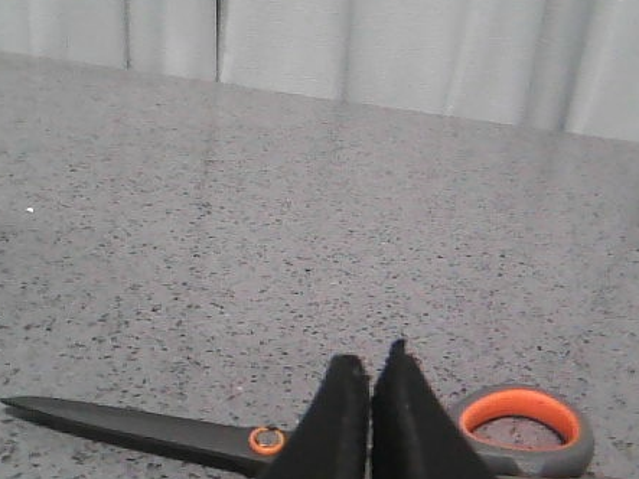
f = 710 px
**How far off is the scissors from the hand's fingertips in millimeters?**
128

